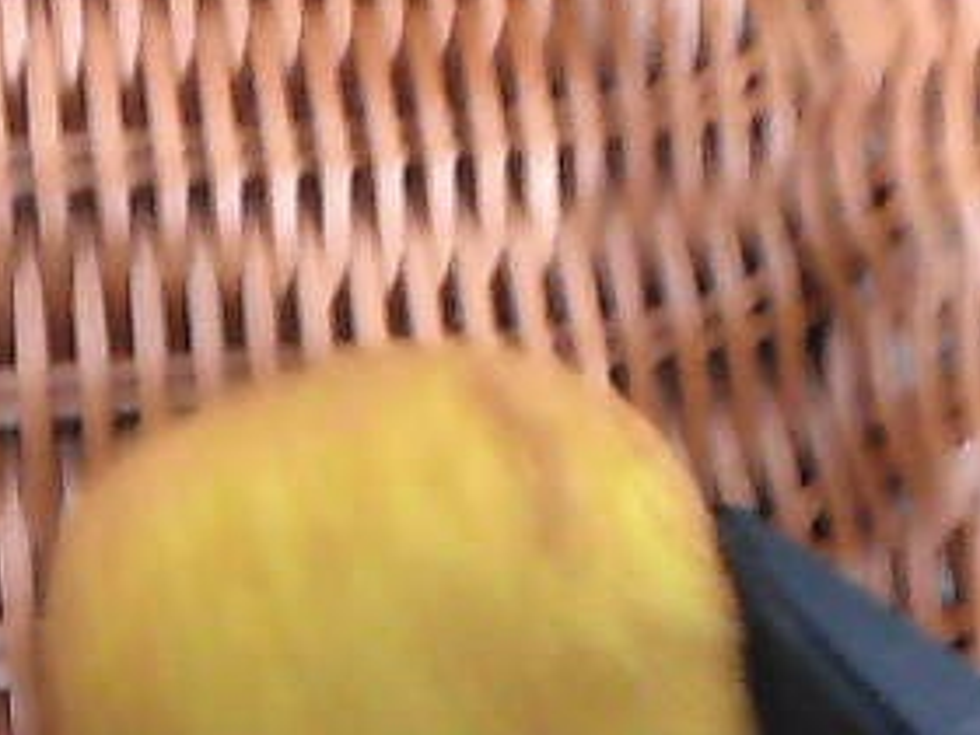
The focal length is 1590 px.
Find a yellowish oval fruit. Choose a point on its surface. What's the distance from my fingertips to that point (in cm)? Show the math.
Where the fingertips would meet: at (364, 562), depth: about 12.3 cm
Yellowish oval fruit: at (400, 722), depth: about 9.7 cm
Forward = object depth - fingertip depth = 9.7 - 12.3 = -2.6 cm
Right of the fingertips: about 0.2 cm
Down from the fingertips: about 0.3 cm
Total distance = sqrt(forward^2 + right^2 + down^2) = sqrt((-2.6)^2 + 0.2^2 + 0.3^2) = 2.6 cm
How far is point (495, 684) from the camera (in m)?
0.10
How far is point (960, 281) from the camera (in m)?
0.15
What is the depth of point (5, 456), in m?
0.15
